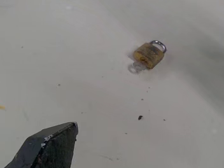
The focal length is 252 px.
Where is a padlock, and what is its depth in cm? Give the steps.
Position in the image: (149, 55)
Endpoints: (142, 45), (159, 62)
Apparent size = √((159 − 142)² + (62 − 45)²) = 24 px
True size ≈ 2.3 cm
Depth = focal length × true size ÷ apparent size = 252 × 2.3 ÷ 24 = 24.1 cm
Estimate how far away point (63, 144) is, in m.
0.086
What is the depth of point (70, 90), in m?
0.187
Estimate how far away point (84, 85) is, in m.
0.195
